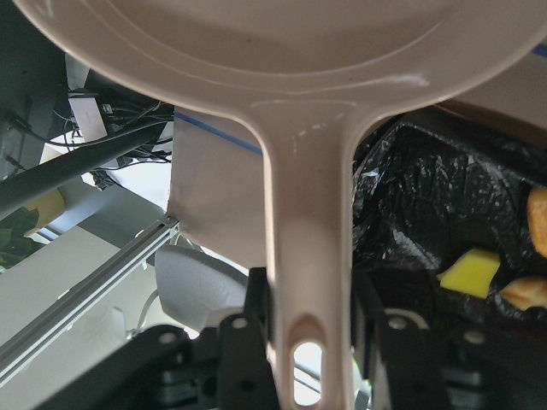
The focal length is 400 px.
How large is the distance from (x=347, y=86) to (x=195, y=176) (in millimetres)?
546

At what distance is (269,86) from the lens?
6.06 inches

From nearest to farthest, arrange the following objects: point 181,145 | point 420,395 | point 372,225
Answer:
point 420,395 → point 372,225 → point 181,145

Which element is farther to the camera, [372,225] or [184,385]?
[372,225]

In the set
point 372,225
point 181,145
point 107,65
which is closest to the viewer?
point 107,65

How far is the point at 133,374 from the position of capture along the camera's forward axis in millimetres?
89

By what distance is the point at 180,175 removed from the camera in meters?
0.684

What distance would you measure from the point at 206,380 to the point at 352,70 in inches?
4.81

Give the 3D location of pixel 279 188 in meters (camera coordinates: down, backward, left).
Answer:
(-0.005, -0.137, -0.001)

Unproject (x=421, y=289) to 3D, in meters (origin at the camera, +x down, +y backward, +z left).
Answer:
(0.118, -0.540, -0.197)

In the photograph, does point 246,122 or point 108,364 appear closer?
point 108,364

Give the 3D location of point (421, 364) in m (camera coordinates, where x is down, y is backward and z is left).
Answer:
(0.036, -0.089, -0.032)

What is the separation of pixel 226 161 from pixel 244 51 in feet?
1.505

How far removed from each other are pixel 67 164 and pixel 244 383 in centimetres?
68.3

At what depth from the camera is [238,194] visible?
2.111ft

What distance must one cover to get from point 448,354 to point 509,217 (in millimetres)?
408

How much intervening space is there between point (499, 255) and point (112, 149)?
66.3cm

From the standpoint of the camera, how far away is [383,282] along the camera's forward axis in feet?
1.829

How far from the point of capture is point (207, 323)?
0.115m

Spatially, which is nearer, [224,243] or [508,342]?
[508,342]

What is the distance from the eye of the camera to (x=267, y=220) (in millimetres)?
143

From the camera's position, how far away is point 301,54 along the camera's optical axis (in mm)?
167

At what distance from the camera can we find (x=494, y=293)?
1.636 ft
